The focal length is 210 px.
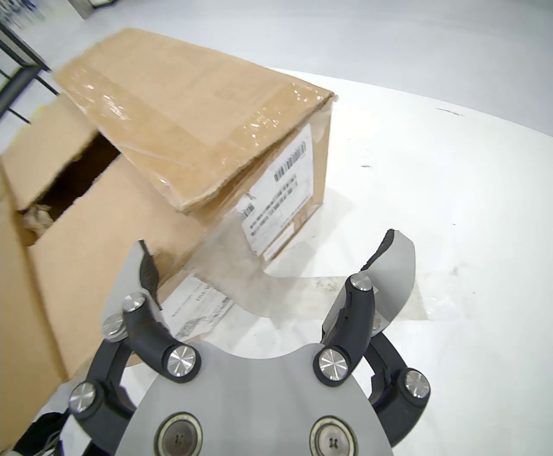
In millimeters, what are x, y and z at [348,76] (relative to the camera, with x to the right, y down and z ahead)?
(499, -863, 1175)

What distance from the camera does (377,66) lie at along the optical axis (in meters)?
1.15

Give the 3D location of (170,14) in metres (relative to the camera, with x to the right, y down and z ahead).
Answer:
(-1.011, -2.249, 2.075)

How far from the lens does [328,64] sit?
1248mm

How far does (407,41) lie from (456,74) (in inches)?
15.28

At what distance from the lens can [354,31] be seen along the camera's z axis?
4.262ft

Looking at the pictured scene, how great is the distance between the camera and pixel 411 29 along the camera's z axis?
3.911 feet

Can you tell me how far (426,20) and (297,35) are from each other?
2.844 feet

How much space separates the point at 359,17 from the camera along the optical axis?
4.395 ft

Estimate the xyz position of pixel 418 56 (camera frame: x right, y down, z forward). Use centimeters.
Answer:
(91.0, -97.8, 110.6)

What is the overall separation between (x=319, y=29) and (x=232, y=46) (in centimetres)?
67.0

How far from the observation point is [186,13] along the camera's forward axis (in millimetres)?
1981

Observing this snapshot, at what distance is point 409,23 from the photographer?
121.1 centimetres

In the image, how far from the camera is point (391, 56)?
1151 millimetres

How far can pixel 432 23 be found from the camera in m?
1.17
